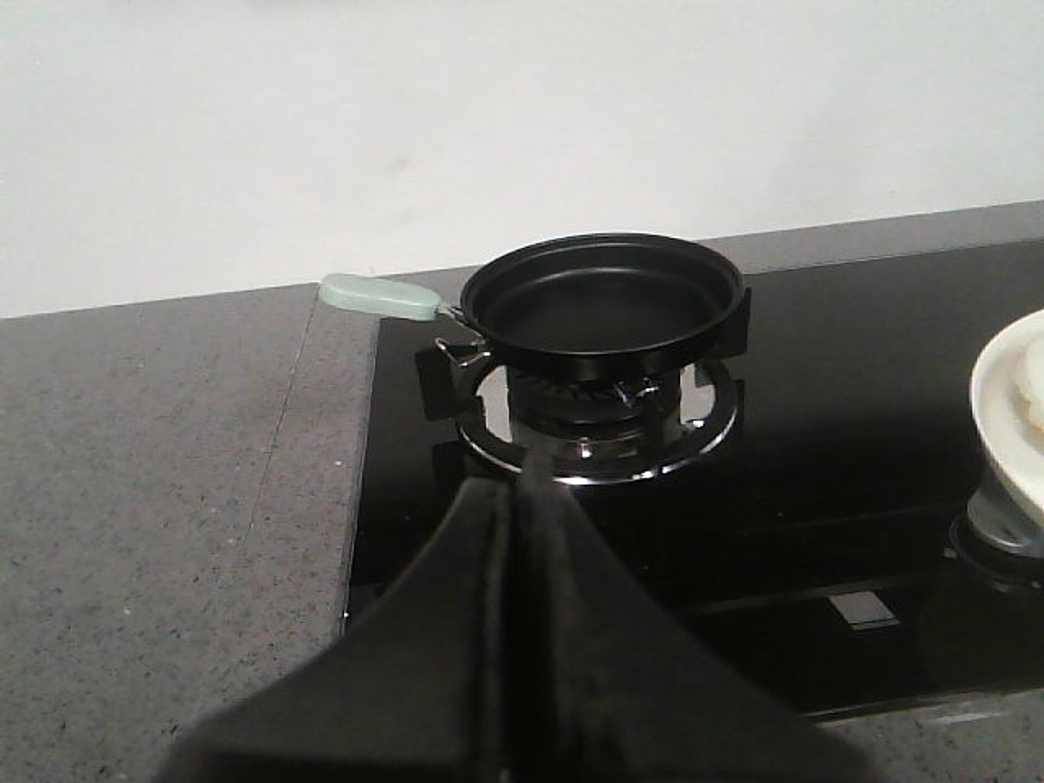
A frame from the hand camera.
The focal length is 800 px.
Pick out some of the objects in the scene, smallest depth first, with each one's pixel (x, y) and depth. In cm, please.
- white bowl: [1015, 449], 32.9 cm
- black gas stove: [814, 532], 40.1 cm
- black frying pan: [610, 307], 51.3 cm

